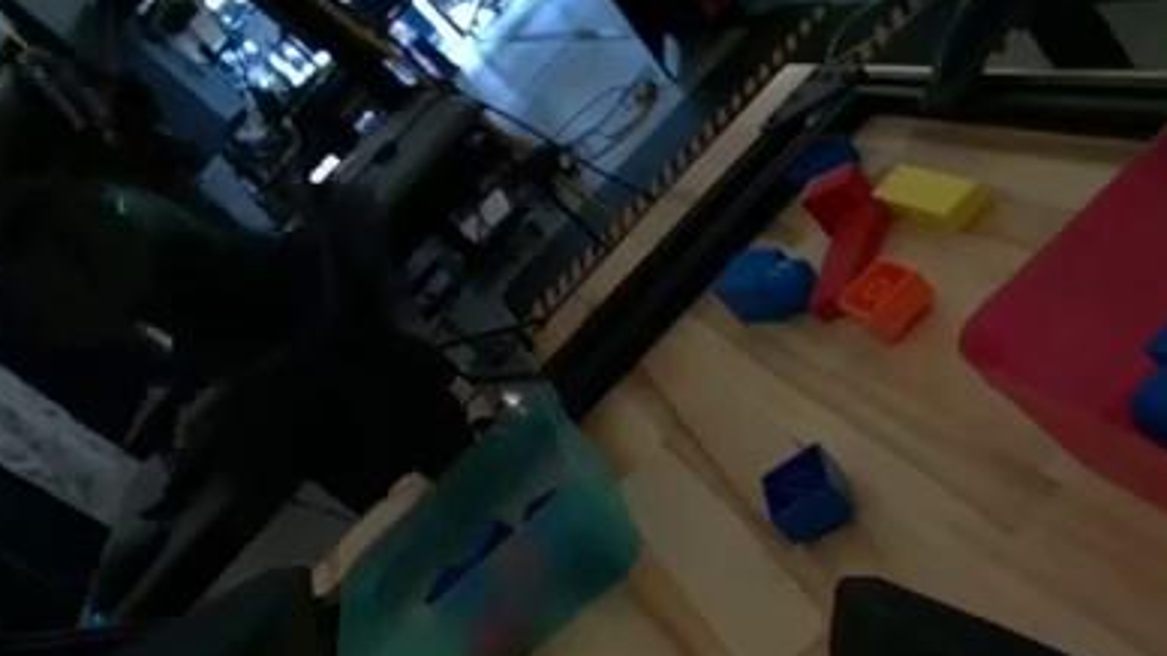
Operator: If you cropped rows off the top of the photo one at a time, which of the red block seen at (861,227) or the small blue block seen at (807,492) would disappear first?
Robot: The red block.
Operator: With a dark bar growing down from the image's top, would the small blue block seen at (807,492) stay uncovered longer than the red block seen at (861,227)?
Robot: Yes.
